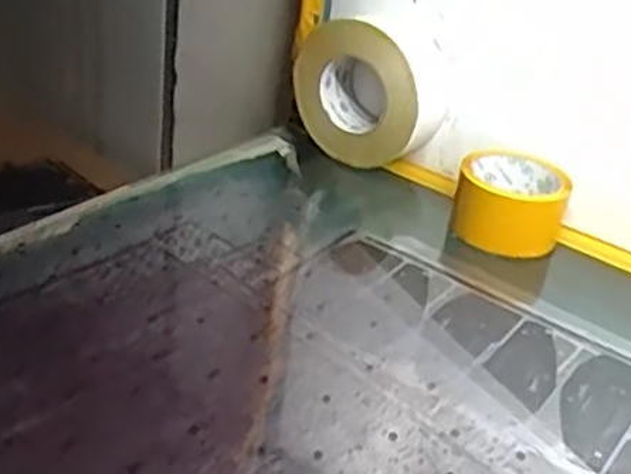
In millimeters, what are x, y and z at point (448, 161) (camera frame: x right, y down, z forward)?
(131, -75, 858)

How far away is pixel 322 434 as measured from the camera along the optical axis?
1.705ft

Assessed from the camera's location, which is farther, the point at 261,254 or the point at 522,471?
the point at 261,254

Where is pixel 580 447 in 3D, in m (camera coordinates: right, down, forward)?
(0.164, 0.130, 0.543)

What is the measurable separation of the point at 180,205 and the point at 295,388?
0.249 metres

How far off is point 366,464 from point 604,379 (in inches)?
7.99

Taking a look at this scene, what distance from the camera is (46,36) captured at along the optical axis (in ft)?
4.445

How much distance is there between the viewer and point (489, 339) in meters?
0.633

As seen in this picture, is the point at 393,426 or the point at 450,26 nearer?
the point at 393,426

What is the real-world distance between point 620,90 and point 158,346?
21.47 inches

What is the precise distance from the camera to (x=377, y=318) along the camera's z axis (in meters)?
0.634

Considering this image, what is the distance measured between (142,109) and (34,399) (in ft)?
3.501

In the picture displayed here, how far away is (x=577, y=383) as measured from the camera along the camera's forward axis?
0.603m

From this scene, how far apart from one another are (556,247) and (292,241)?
0.243 meters

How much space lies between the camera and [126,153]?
1.524 m

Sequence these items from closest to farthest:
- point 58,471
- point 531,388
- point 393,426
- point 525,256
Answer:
point 58,471, point 393,426, point 531,388, point 525,256

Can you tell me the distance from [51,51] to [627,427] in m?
1.106

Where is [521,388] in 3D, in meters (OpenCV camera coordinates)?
(0.138, 0.102, 0.588)

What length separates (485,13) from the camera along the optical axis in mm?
822

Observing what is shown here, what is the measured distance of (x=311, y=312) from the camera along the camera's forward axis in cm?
63.7

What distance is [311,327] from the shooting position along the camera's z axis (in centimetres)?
61.9

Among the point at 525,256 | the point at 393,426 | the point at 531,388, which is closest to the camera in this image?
the point at 393,426
